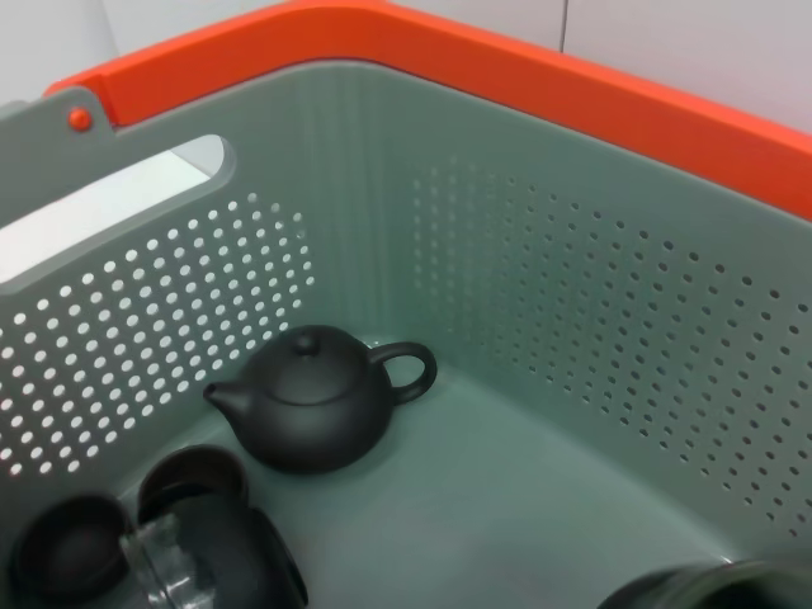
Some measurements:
Q1. Can you estimate how wide the black teapot near <311, 402> actually is? (in centimetres) Format: JSON
A1. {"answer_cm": 9.0}

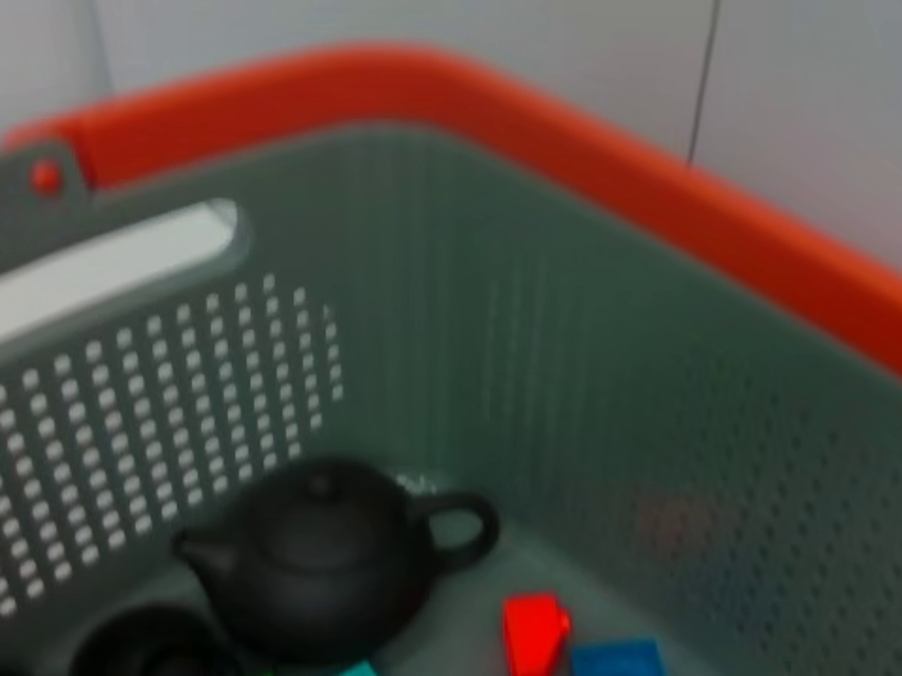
Q2. Can you estimate how wide the teapot near <321, 563> actually is? (in centimetres) Format: JSON
A2. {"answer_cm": 8.2}

